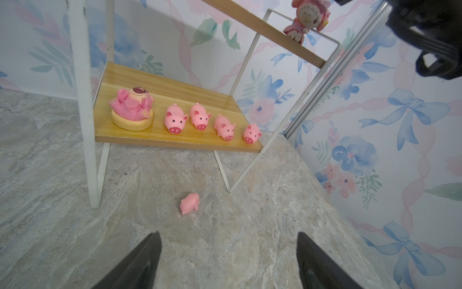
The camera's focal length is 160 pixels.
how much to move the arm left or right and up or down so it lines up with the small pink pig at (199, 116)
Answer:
Jog 4.8 centimetres left and 0.6 centimetres up.
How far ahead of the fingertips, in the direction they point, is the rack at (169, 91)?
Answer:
Around 28.3 centimetres to go.
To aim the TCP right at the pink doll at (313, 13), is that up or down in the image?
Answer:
Up, in the camera frame.
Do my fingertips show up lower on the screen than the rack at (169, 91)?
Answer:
Yes.
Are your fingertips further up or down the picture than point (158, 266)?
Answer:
In the picture, the fingertips appear further up.
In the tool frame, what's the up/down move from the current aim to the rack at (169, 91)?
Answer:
3.3 centimetres up.
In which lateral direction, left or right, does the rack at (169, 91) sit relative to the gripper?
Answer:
Left!
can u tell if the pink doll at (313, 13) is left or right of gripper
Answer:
Right for the pink doll at (313, 13).
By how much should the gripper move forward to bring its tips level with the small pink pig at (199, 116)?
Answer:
Looks like 20.7 centimetres.
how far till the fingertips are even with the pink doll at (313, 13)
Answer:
22.6 centimetres more.
